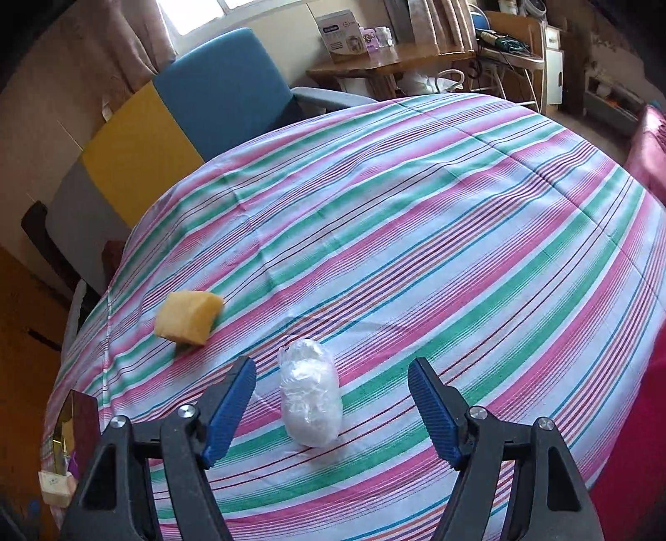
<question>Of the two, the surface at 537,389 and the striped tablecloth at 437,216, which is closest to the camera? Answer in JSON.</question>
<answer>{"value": "surface at 537,389"}</answer>
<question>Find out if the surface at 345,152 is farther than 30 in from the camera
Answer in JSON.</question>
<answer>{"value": false}</answer>
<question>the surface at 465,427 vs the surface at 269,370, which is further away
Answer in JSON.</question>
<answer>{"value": "surface at 269,370"}</answer>
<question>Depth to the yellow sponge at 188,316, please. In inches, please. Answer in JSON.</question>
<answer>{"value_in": 9.0}</answer>
